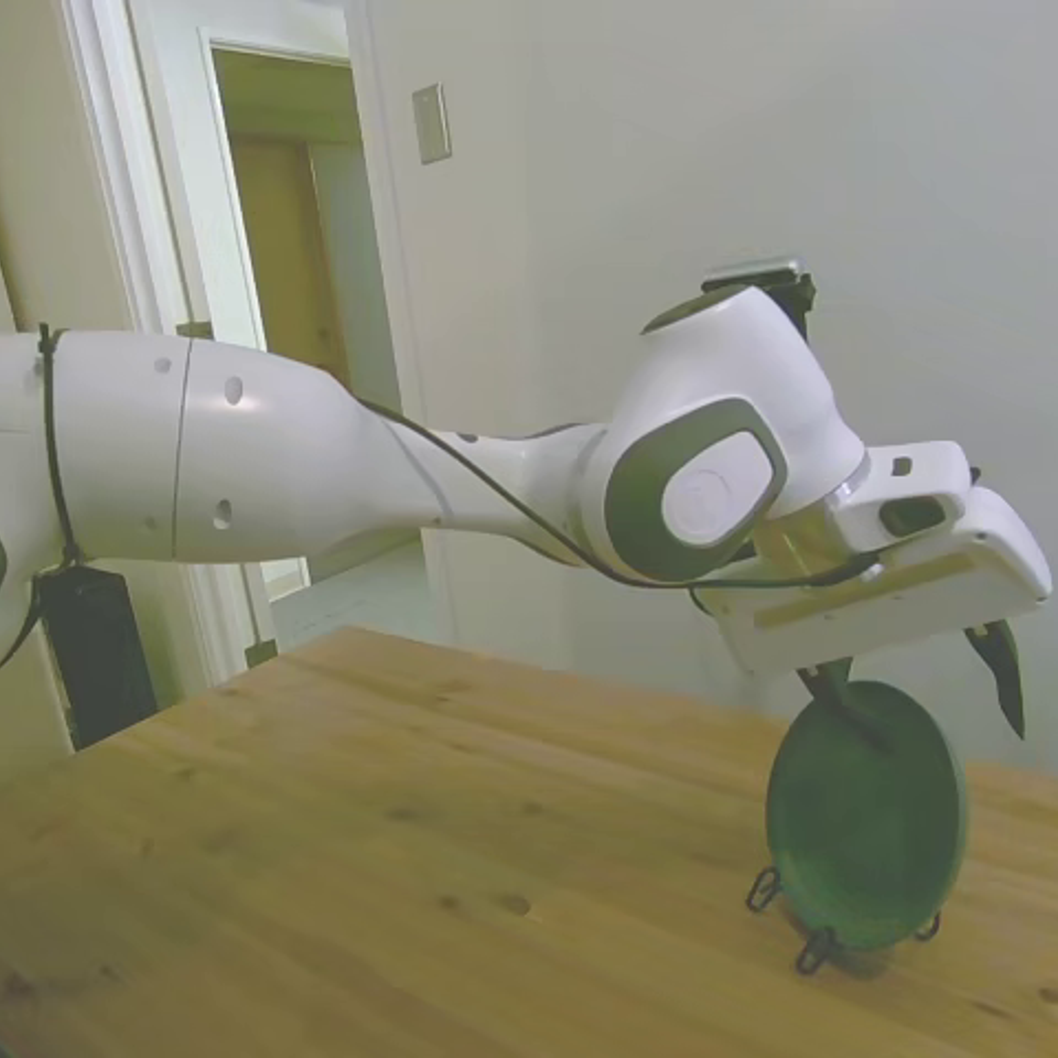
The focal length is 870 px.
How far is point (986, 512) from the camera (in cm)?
47.6
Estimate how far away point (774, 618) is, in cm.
57.4
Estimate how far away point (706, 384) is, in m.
0.470
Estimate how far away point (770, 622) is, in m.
0.577
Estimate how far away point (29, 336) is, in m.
0.379
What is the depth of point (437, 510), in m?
0.536
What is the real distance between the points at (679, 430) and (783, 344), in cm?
8.4
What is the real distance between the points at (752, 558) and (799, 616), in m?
0.047
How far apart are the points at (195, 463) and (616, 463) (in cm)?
21.2
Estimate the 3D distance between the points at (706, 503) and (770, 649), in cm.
18.2
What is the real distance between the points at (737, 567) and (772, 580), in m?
0.029
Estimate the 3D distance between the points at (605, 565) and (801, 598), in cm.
15.2
